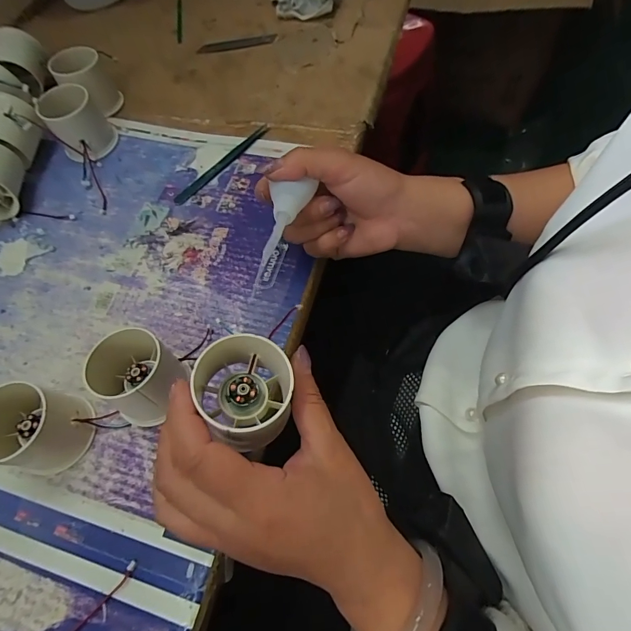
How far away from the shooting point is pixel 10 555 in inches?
9.90

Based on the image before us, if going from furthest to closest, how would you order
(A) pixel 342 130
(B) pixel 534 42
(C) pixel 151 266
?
(B) pixel 534 42
(A) pixel 342 130
(C) pixel 151 266

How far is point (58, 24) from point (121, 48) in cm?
13.5

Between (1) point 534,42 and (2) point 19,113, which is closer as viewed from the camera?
(2) point 19,113

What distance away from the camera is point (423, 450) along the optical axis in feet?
0.948

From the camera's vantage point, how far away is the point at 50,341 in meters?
0.319

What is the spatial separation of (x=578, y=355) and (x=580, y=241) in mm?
63

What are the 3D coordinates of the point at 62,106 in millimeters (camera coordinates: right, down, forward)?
(-245, -202, 376)

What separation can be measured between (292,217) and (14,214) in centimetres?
30.1

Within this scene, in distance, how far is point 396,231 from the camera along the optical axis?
29.4cm

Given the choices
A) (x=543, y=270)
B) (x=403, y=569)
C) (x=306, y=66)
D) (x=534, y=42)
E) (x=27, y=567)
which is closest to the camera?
(x=403, y=569)

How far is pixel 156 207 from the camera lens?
37.4 cm

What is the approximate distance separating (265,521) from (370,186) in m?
0.215

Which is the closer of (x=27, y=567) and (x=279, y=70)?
(x=27, y=567)

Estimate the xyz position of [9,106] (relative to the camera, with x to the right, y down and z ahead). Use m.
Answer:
(-0.293, -0.200, 0.372)

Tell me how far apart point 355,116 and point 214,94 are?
16.5 centimetres

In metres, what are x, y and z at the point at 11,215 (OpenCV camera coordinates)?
(-0.293, -0.096, 0.374)

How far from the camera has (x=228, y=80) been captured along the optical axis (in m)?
0.450

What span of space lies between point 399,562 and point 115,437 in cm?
20.9

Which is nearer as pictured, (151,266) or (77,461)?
(77,461)

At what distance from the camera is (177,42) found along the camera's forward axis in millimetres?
497

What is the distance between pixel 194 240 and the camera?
0.353m

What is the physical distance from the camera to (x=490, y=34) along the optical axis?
1094 millimetres
